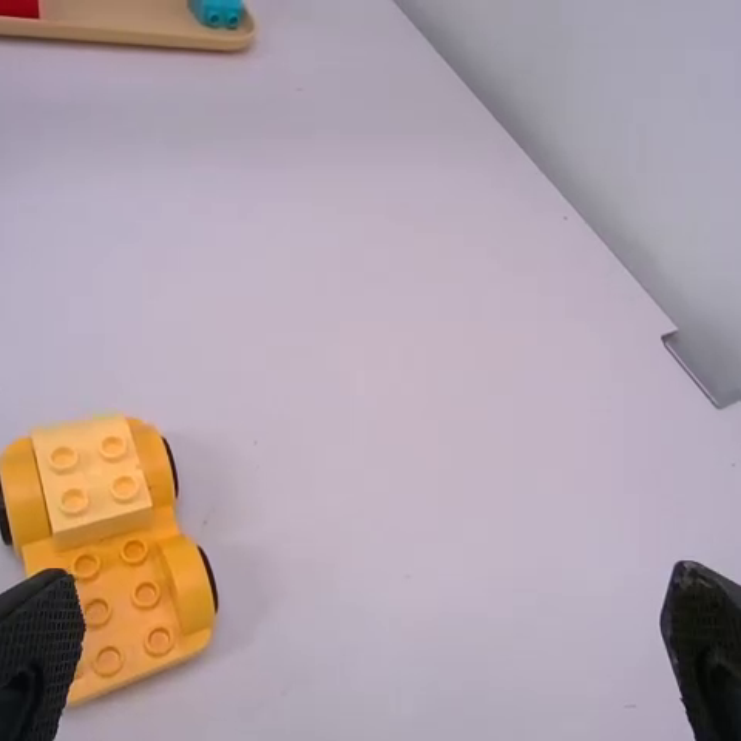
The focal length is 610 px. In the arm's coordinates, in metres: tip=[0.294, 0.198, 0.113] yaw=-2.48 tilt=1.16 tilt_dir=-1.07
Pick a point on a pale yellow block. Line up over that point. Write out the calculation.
Pale yellow block: pixel (91, 474)
Going straight down, the gripper lands at: (221, 739)
Gap right in the image ~ -0.060 m
Gap up in the image ~ 0.069 m
Image right, in the arm's axes = (cos(yaw), sin(yaw)) = (cos(-2.48), sin(-2.48)) = (-0.789, -0.614)
Image up, in the arm's axes = (-sin(yaw), cos(yaw)) = (0.614, -0.789)
Move = gap right * image right + gap up * image up = -0.060 * (-0.789, -0.614) + 0.069 * (0.614, -0.789) = (0.090, -0.018) m
New position = tip + move = (0.294, 0.198) + (0.090, -0.018) = (0.384, 0.180) m
Length of the move = sqrt(0.090**2 + (-0.018)**2) = 0.092 m
Lined up to begin with (within 0.02 m)? 0.092 >= 0.02, so no
